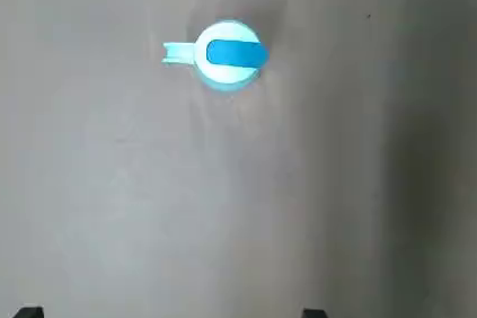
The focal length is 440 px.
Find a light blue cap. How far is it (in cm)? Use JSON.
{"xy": [228, 54], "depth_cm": 39.0}
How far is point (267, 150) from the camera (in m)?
0.60
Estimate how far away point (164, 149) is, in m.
0.60
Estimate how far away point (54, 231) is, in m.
0.64
